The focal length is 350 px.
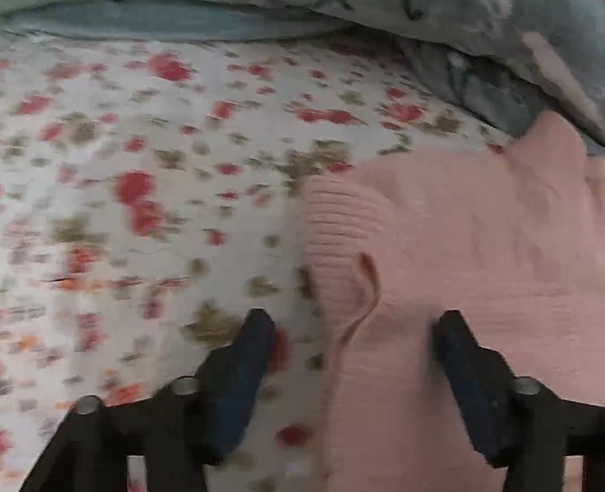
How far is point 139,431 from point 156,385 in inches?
1.70

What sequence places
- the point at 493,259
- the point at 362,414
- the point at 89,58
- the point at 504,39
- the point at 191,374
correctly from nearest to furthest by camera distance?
the point at 362,414 → the point at 191,374 → the point at 493,259 → the point at 504,39 → the point at 89,58

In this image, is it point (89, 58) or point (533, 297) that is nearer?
point (533, 297)

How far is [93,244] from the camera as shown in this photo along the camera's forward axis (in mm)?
132

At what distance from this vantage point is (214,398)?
0.076 m

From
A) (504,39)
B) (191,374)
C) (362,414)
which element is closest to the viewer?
(362,414)

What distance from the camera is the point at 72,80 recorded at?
0.185m

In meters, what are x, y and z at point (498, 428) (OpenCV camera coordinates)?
(0.041, 0.041, 0.061)

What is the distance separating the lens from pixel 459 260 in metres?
0.137

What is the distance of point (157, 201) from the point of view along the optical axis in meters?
0.149

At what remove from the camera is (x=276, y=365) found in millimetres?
122

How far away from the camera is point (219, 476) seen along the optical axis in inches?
3.81

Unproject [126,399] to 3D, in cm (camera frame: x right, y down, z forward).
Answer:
(-6.3, 5.3, 10.5)

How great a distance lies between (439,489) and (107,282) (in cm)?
13.8

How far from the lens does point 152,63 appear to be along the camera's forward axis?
200 millimetres

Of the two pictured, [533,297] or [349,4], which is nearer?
[533,297]

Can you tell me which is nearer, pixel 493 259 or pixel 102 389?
pixel 102 389

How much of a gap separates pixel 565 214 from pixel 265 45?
230mm

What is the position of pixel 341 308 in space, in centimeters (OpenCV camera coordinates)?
(1.2, 2.0, 11.1)

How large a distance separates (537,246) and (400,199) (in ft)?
0.262

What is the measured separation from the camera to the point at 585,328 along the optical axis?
0.409 feet

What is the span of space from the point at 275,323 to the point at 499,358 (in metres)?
0.079

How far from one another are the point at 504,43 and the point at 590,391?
201mm
